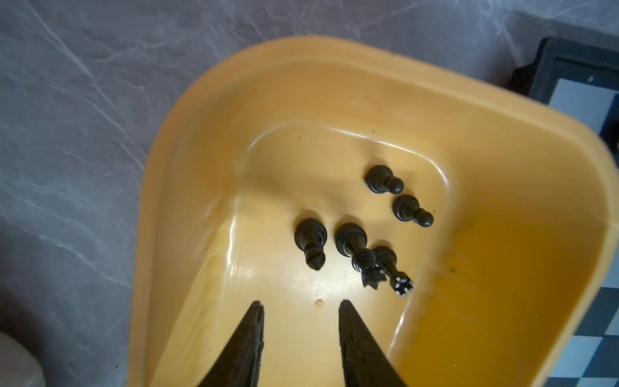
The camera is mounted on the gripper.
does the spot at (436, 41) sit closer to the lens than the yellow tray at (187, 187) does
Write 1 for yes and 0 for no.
0

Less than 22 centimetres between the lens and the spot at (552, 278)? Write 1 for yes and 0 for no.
1

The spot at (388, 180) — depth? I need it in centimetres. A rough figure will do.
11 centimetres

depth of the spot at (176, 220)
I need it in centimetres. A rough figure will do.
7 centimetres

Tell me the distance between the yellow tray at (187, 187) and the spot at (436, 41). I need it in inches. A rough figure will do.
6 inches

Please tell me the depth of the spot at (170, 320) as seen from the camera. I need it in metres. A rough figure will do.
0.09 metres

